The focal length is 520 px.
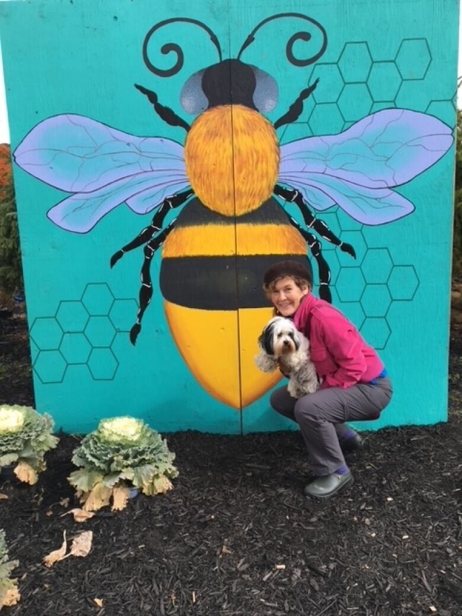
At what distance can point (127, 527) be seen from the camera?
2545 millimetres

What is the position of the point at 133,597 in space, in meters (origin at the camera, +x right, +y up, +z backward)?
(-0.40, -1.19, -2.14)

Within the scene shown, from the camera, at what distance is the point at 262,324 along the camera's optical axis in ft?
11.1

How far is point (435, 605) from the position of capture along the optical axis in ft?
6.74

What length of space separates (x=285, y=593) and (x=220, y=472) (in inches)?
39.1

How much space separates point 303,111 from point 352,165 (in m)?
0.45

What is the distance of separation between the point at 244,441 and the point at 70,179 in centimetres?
205

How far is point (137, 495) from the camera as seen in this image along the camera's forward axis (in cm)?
273

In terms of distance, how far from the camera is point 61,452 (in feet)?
11.0

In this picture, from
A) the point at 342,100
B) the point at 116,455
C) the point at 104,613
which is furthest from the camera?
the point at 342,100

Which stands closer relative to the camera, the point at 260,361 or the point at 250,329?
the point at 260,361

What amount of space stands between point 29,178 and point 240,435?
2175mm

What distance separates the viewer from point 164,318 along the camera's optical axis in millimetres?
3443

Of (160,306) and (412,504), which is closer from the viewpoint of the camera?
(412,504)

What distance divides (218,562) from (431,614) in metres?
0.89

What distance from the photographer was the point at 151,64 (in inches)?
125

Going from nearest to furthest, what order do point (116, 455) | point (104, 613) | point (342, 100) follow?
point (104, 613) < point (116, 455) < point (342, 100)

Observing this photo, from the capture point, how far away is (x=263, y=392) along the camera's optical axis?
138 inches

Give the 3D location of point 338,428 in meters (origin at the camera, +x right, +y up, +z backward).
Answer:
(0.67, -0.75, -3.23)

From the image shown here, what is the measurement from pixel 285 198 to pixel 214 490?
5.96 ft

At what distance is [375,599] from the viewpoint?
210 cm

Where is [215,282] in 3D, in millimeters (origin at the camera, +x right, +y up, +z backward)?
(-97, 162, -3359)

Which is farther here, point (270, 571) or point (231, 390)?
point (231, 390)
